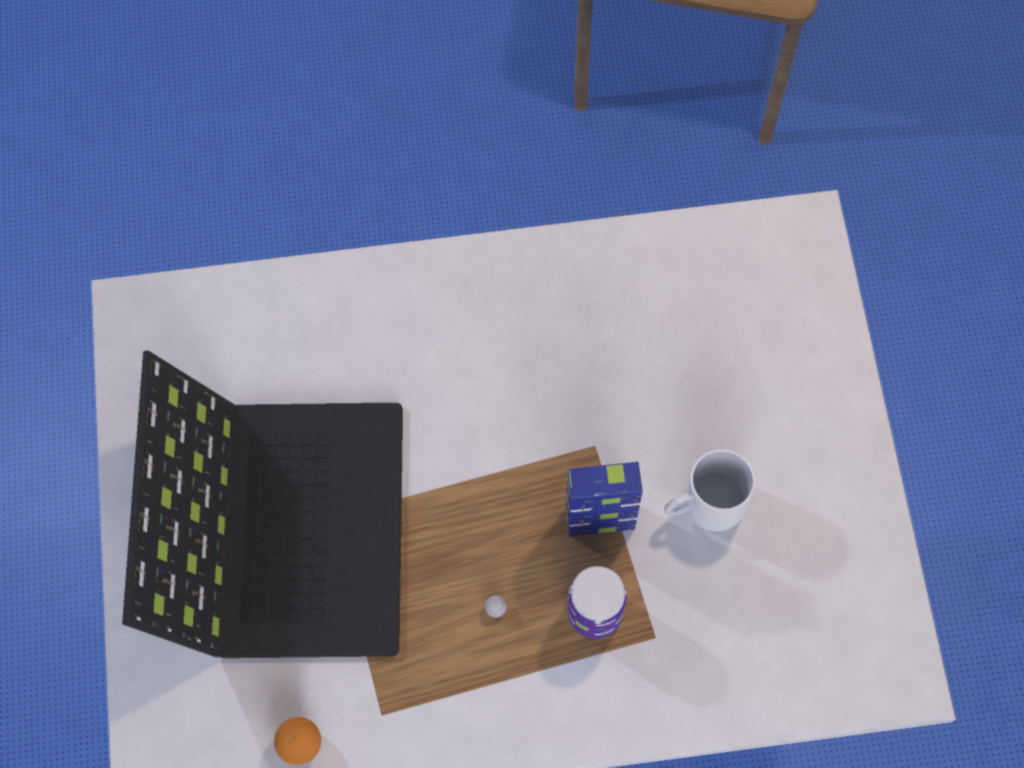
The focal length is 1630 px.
[INFO] camera range to the ball located at [495, 606]: 2.1 m
[INFO] the box located at [603, 498] distance from lens: 2.1 m
[INFO] depth to pixel [682, 570]: 2.2 m
